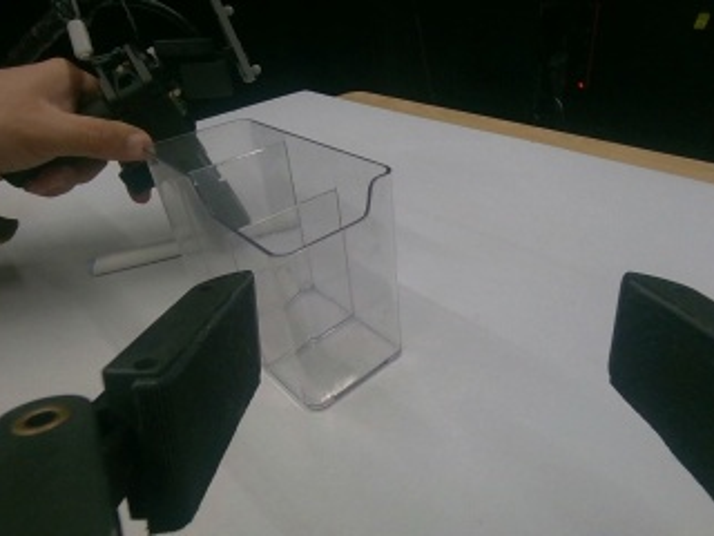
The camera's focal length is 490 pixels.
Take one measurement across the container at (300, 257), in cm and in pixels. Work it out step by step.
True size ≈ 13.7 cm
Opposite edges: (263, 124), (280, 382)
Size in the image = √((280 - 263)² + (382 - 124)²) = 259 px
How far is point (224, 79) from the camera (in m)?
0.297
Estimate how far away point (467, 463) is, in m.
0.197
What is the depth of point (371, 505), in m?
0.184
